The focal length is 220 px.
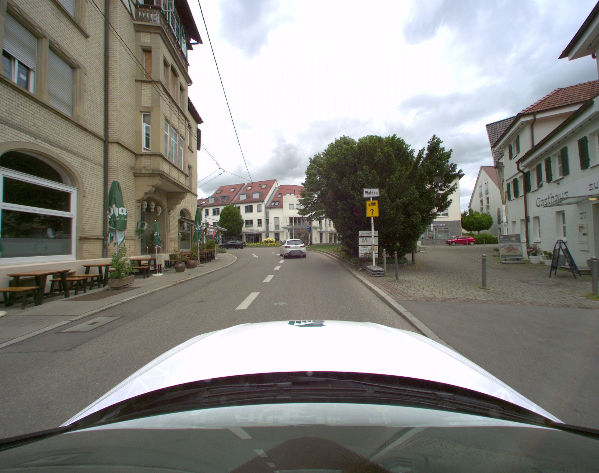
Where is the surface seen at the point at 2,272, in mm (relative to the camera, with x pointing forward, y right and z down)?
(5340, -7184, 880)

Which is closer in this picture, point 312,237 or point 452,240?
point 452,240

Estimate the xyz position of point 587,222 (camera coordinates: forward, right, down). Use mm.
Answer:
(8365, 10585, -446)

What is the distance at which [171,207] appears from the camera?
509 inches

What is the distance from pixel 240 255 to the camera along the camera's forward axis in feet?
75.1

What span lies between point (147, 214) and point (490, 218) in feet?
156

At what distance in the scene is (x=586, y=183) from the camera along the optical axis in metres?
8.30

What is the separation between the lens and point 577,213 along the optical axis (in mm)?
8831

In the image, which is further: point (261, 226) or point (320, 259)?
point (261, 226)

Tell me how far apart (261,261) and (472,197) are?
2059 inches

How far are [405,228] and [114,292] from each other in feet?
34.1

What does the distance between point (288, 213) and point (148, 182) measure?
3846 centimetres

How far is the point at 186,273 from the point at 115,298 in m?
4.53

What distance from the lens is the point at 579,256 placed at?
8.81m

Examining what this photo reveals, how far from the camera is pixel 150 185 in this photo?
10.1 m

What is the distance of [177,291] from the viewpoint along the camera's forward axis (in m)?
6.94

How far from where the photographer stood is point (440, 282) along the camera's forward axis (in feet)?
21.9

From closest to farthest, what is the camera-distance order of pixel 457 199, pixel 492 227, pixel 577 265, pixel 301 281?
pixel 301 281, pixel 577 265, pixel 457 199, pixel 492 227

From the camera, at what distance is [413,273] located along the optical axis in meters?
8.17

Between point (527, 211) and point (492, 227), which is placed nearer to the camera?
point (527, 211)

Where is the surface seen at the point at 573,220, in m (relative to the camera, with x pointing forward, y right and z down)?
(9.07, 10.93, -0.59)

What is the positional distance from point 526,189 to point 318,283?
1402 centimetres

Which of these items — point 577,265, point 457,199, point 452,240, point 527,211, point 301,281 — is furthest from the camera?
point 457,199
